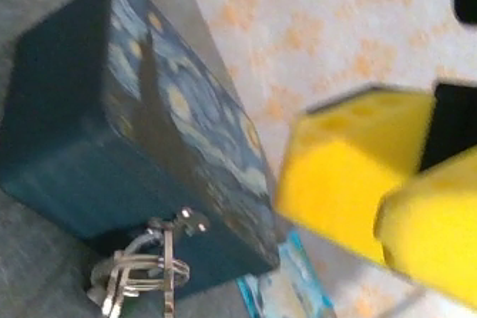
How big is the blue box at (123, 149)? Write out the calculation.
Actual span: about 19.3 cm
Opposite edges: (24, 32), (232, 278)
Apparent span = sqrt((232 - 24)^2 + (278 - 32)^2) = 322 px
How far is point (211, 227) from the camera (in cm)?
30.4
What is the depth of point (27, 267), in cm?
27.1
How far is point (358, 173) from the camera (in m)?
0.159
